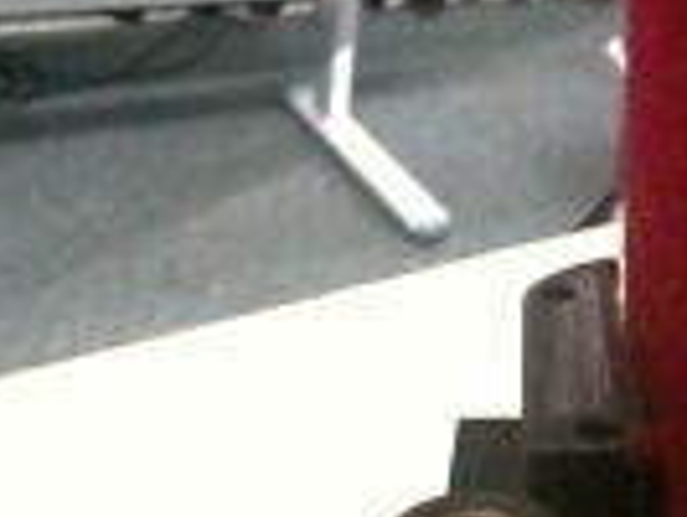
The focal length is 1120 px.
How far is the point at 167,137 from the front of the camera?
1934 mm

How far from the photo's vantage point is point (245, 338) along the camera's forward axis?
51.8cm

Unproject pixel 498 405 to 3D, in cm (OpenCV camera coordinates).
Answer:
(7.0, 6.5, 49.0)

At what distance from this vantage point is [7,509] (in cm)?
42.4

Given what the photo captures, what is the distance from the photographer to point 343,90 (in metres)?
1.913

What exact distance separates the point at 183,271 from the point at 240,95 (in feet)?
1.880

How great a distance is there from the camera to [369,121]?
201.8 cm

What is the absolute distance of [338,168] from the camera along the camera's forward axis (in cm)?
189.5

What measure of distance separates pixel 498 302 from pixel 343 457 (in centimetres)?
14.3

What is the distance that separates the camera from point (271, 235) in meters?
1.704

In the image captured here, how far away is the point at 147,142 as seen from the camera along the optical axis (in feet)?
6.244

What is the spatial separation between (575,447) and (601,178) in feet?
6.272

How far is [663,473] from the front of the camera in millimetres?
81

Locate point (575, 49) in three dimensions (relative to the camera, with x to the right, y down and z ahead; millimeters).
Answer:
(518, -461, 2445)

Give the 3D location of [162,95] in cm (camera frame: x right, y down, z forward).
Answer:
(-30.1, -28.0, 205.1)
